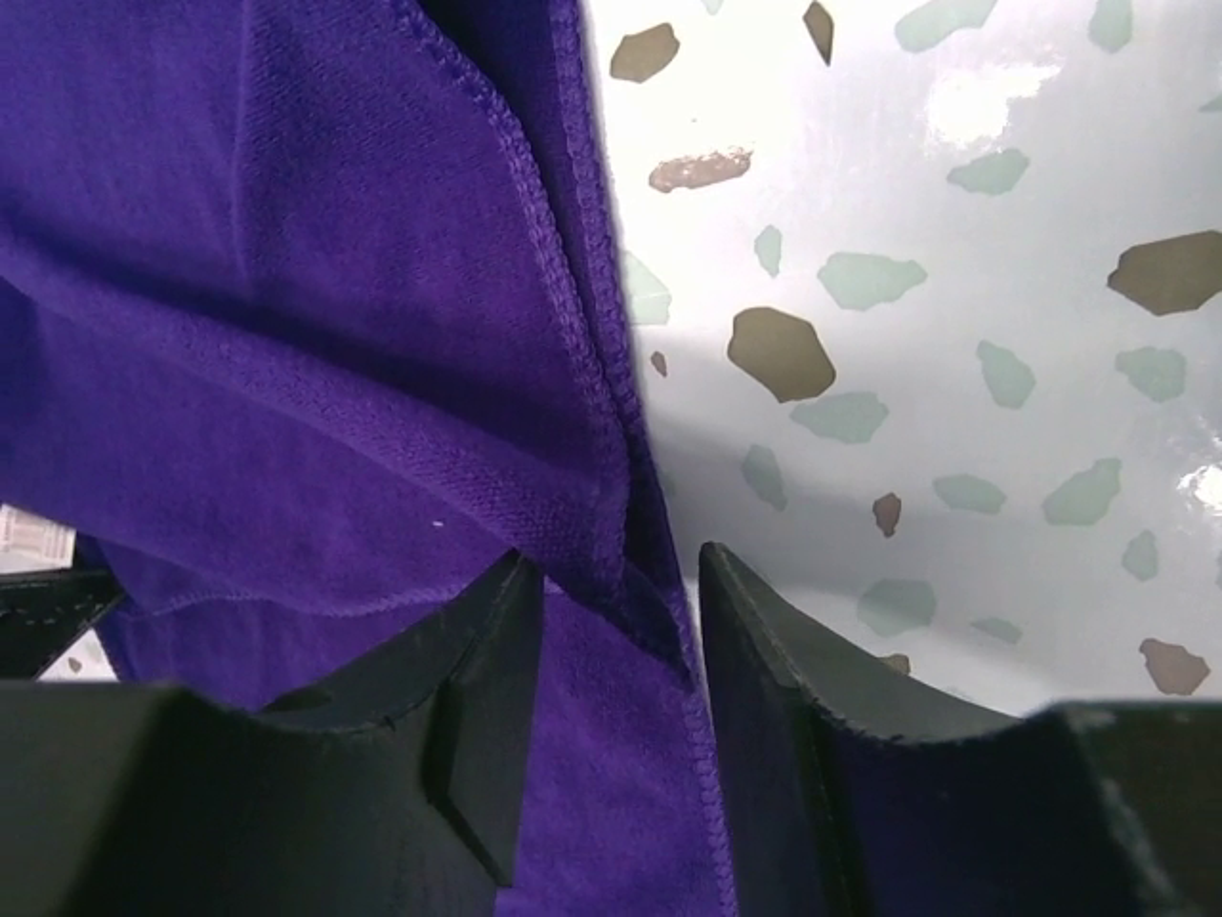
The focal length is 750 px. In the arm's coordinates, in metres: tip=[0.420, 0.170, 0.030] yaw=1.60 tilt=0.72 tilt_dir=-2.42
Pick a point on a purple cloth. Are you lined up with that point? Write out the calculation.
Purple cloth: pixel (316, 362)
Spot straight below the gripper: (619, 560)
Offset right in the picture ~ -0.080 m
Offset up in the picture ~ 0.032 m
Picture right, in the arm's axes = (cos(yaw), sin(yaw)) = (cos(1.60), sin(1.60)) = (-0.029, 1.000)
Picture up, in the arm's axes = (-sin(yaw), cos(yaw)) = (-1.000, -0.029)
Move = offset right * picture right + offset up * picture up = -0.080 * (-0.029, 1.000) + 0.032 * (-1.000, -0.029) = (-0.030, -0.081) m
New position = tip + move = (0.420, 0.170) + (-0.030, -0.081) = (0.390, 0.089) m
Length of the move = sqrt((-0.030)**2 + (-0.081)**2) = 0.086 m
Lined up (within 0.02 m)? 0.086 >= 0.02, so no
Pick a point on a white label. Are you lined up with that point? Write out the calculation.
White label: pixel (35, 543)
Spot straight below the gripper: (619, 560)
Offset right in the picture ~ -0.275 m
Offset up in the picture ~ -0.062 m (as if seen from straight overhead; perspective puts the point's pixel above the landing spot)
Picture right, in the arm's axes = (cos(yaw), sin(yaw)) = (cos(1.60), sin(1.60)) = (-0.029, 1.000)
Picture up, in the arm's axes = (-sin(yaw), cos(yaw)) = (-1.000, -0.029)
Move = offset right * picture right + offset up * picture up = -0.275 * (-0.029, 1.000) + (-0.062) * (-1.000, -0.029) = (0.070, -0.273) m
New position = tip + move = (0.420, 0.170) + (0.070, -0.273) = (0.490, -0.103) m
Length of the move = sqrt(0.070**2 + (-0.273)**2) = 0.282 m
Lined up (within 0.02 m)? 0.282 >= 0.02, so no
